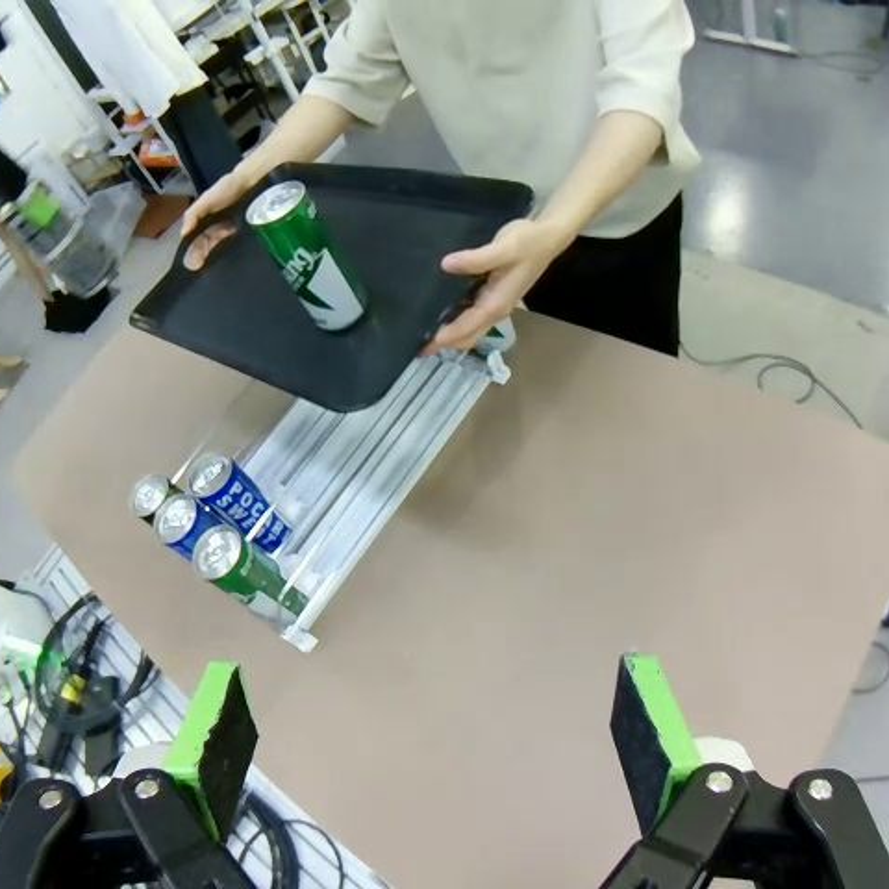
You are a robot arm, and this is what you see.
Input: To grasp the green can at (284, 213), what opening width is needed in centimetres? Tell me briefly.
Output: About 4.7 centimetres, judging by the image.
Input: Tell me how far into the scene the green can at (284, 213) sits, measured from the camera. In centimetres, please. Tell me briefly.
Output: It's 50.7 centimetres away.
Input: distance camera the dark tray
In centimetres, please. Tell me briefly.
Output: The dark tray sits about 67.7 centimetres away.
